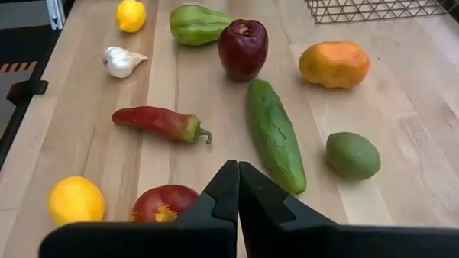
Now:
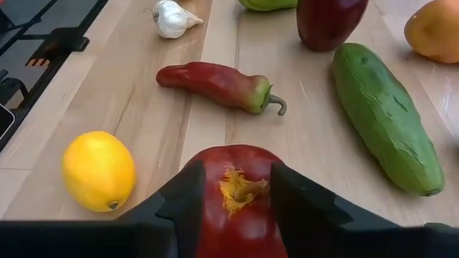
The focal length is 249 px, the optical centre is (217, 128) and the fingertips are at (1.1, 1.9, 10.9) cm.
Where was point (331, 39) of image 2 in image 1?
[246, 74]
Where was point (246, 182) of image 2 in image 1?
[171, 212]
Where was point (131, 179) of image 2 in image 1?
[102, 210]
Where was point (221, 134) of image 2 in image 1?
[167, 163]
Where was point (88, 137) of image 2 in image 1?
[65, 183]
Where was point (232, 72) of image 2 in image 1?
[171, 114]
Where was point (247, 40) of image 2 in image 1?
[184, 73]
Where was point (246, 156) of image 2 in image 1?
[171, 194]
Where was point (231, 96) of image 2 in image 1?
[170, 134]
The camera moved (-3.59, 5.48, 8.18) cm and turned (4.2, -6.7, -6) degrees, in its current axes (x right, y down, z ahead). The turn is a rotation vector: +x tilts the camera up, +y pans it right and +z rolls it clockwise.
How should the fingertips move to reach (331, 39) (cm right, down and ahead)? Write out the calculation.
In image 1: (246, 74)
Lens distortion: small
Without the rotation = (246, 74) rotated by (-4.2, 6.7, 6) degrees = (280, 97)
Parallax in y = 97 − 39 = 58 px
Pixels from centre = 97 − 128 = -31 px
Depth = (focal length × move down − pixels from centre × move ahead) / parallax = (249 × 5.48 − (-31) × 8.18) / 58 = (1364.52 − (-253.58)) / 58 = 1618.1 / 58 = 27.9 cm
Right of the camera ≈ 12.9 cm
Down from the camera ≈ -10.0 cm
From the fingertips = (right, down, depth) − fingertips = (12.9, -10.0, 27.9) − (1.1, 1.9, 10.9) = (11.8, -11.9, 17.0) cm
Between the fingers? no
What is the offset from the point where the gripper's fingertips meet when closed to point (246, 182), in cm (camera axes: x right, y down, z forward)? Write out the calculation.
In image 1: (171, 212)
Lens distortion: small
Without the rotation = (171, 212) rotated by (-4.2, 6.7, 6) degrees = (190, 227)
Parallax in x = 190 − 246 = -56 px
Pixels from centre = 190 − 217 = -27 px
Depth = (focal length × move right − pixels from centre × move ahead) / parallax = (249 × (-3.59) − (-27) × 8.18) / (-56) = (-893.91 − (-220.86)) / (-56) = -673.05 / (-56) = 12.0 cm
Right of the camera = (x − centre x) × depth / focal length = (246 − 217) × 12.0 / 249 = 1.4 cm
Down from the camera = (y − centre y) × depth / focal length = (182 − 128) × 12.0 / 249 = 2.6 cm
From the fingertips = (right, down, depth) − fingertips = (1.4, 2.6, 12.0) − (1.1, 1.9, 10.9) = (0.3, 0.7, 1.1) cm
Between the fingers? maybe
